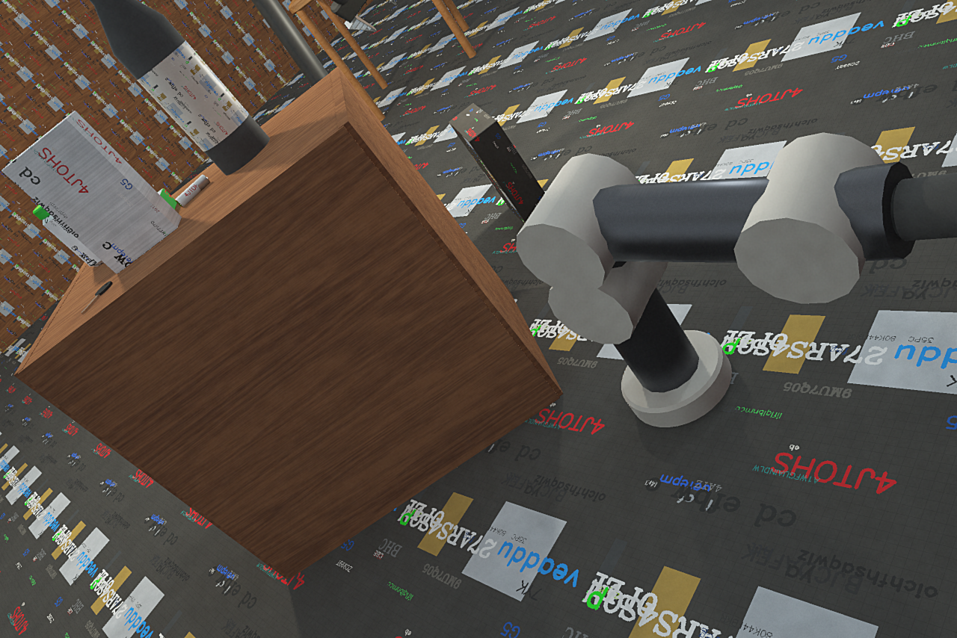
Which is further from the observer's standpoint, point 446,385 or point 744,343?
point 446,385

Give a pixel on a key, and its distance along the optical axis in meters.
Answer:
(98,294), 0.905 meters

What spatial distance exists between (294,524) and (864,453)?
0.72 metres

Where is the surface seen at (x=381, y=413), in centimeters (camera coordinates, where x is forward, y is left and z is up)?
(98.9, 12.7, -12.4)

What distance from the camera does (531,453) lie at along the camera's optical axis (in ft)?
3.25

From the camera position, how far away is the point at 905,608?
1.992 feet

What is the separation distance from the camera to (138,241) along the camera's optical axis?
92.3 cm

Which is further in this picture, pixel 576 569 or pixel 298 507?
pixel 298 507

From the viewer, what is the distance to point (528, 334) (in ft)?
3.67

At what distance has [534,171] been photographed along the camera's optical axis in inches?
63.00

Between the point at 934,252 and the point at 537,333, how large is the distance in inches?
21.28

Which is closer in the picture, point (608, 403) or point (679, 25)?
point (608, 403)

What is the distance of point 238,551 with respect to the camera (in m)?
1.22

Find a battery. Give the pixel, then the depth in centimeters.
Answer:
[192,190], 99.7 centimeters

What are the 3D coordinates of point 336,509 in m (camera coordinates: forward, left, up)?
(1.051, 0.198, -0.266)

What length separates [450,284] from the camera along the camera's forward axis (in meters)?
0.92

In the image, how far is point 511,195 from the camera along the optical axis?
135.8cm

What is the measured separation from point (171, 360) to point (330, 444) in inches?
9.03

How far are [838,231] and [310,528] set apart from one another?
788mm
